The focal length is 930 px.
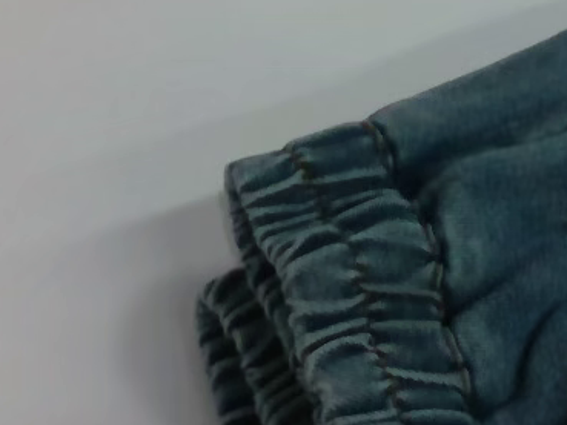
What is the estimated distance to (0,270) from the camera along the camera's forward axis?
0.270m

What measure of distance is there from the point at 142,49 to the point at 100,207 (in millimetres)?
63

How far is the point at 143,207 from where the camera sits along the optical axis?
0.281 metres

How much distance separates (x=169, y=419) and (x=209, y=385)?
0.014 metres

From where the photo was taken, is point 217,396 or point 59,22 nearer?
point 217,396

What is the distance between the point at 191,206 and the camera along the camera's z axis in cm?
28.1

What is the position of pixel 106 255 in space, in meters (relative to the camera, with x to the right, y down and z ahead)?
(-0.052, 0.013, 0.273)

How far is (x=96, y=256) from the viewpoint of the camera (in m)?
0.272

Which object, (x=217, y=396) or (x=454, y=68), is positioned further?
(x=454, y=68)

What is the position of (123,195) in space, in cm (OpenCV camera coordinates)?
(-4.9, -0.5, 28.3)

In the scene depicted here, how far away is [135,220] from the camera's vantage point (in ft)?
0.915

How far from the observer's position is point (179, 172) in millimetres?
288

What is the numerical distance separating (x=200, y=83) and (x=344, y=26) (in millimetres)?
54

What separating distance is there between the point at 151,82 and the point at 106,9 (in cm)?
3.7

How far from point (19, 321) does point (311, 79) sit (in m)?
0.120

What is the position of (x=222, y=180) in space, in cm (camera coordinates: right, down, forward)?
(-1.9, -1.0, 28.6)

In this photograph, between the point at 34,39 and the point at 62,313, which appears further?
the point at 34,39

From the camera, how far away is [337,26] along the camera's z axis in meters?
0.318

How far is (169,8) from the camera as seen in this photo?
0.322m

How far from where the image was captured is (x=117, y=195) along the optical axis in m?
0.283
